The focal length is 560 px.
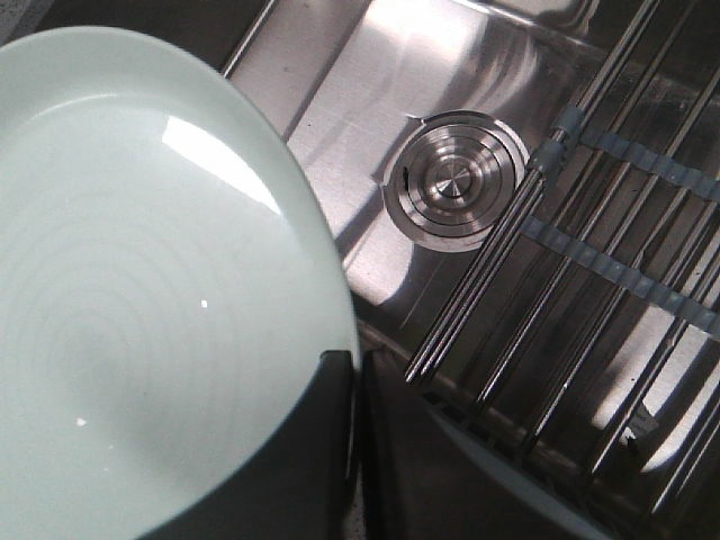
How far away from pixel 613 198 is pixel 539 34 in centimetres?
22.3

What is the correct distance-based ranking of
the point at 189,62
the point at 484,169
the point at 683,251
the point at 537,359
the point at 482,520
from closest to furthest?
the point at 482,520, the point at 189,62, the point at 683,251, the point at 537,359, the point at 484,169

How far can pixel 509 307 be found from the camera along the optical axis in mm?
444

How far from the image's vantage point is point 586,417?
41.6 cm

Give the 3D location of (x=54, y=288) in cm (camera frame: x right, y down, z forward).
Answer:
(-9.3, 1.1, 17.2)

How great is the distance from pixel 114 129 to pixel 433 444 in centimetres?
13.7

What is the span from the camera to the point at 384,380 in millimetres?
101

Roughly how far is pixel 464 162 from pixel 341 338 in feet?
1.360

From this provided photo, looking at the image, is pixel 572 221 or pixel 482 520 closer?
pixel 482 520

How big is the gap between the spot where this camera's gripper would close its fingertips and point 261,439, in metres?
0.045

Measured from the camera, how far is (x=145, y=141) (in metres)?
0.165

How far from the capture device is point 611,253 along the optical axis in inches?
14.74

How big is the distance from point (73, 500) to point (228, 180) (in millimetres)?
102

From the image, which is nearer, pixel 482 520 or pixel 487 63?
pixel 482 520

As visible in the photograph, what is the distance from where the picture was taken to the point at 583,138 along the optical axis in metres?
0.372

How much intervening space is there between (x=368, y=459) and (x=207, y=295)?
0.080 metres

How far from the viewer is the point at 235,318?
0.155 metres

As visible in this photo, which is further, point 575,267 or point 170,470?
point 575,267

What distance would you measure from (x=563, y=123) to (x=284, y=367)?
0.238 metres

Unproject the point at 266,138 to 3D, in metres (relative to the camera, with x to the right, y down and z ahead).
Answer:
(-0.024, -0.029, 0.145)

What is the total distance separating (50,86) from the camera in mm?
169

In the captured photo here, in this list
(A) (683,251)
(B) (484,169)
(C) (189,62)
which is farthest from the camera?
(B) (484,169)

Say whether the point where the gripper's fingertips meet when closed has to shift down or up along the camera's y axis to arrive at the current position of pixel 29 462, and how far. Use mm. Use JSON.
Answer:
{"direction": "down", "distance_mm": 33}

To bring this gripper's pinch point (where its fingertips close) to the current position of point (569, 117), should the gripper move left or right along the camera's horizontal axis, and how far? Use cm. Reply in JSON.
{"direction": "right", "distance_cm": 11.8}

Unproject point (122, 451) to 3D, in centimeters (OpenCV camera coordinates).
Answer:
(-6.8, 5.7, 16.1)

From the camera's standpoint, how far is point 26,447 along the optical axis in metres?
0.170

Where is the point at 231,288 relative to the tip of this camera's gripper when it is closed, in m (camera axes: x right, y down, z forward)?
(-0.036, -0.020, 0.036)
